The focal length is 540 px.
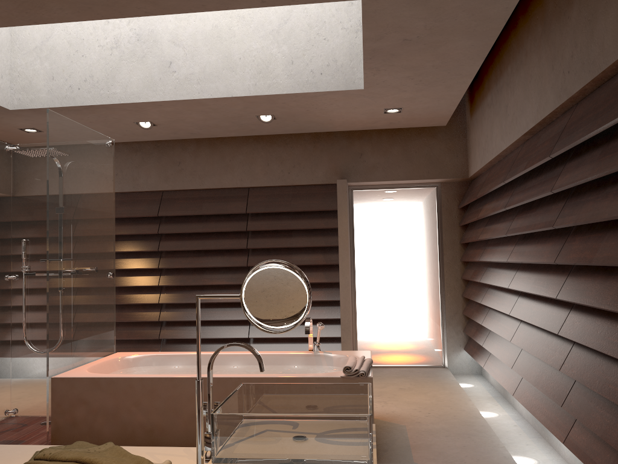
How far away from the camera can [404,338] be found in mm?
5830

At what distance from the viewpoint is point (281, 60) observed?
13.9 feet

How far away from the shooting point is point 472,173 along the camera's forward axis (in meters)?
5.34

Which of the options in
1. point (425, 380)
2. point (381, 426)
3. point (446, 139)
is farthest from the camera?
point (446, 139)

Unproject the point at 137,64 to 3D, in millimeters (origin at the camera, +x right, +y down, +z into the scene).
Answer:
(-1397, -1363, 4356)

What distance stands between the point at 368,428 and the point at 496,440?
2.54 m

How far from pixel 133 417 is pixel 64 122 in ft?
6.51

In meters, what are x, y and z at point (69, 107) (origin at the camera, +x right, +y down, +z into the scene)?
(-1.98, -1.03, 4.42)

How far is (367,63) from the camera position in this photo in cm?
359

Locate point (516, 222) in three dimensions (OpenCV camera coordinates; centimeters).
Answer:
(144, -6, 371)

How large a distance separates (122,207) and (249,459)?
506 centimetres

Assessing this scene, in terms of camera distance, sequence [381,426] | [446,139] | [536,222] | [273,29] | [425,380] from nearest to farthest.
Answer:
[536,222] < [381,426] < [273,29] < [425,380] < [446,139]

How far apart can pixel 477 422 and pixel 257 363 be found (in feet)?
5.41

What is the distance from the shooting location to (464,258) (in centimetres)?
555

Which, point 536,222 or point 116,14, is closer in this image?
point 116,14

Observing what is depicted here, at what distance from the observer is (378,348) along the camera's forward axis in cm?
586

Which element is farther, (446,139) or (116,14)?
(446,139)

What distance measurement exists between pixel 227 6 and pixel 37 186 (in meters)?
2.55

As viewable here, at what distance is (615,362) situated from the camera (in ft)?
7.68

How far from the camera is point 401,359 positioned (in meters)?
5.82

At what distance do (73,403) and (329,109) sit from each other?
9.87 feet

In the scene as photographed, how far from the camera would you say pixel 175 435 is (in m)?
3.24

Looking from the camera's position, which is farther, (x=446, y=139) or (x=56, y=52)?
(x=446, y=139)
